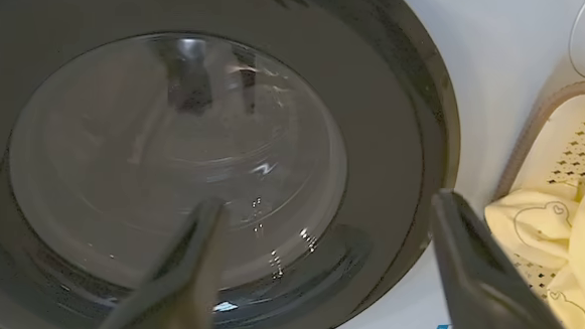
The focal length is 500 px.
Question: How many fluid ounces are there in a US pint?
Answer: There are 16 US fluid ounces in a US pint.

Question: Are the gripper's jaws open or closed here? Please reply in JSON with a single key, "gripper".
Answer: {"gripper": "open"}

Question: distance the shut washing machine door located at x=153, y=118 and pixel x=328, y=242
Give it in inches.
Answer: ~8.2 in.

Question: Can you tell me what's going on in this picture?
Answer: Two dark gripper fingers reach toward the round, dark-rimmed glass door of a white washing machine, with pale yellow fabric in a perforated basket off to the right.

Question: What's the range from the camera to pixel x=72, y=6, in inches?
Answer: ~13.0 in.

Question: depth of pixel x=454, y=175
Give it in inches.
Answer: ~17.4 in.

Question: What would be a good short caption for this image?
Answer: Robot gripper facing a washing machine door

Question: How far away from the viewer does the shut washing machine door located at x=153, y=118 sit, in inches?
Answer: ~17.0 in.

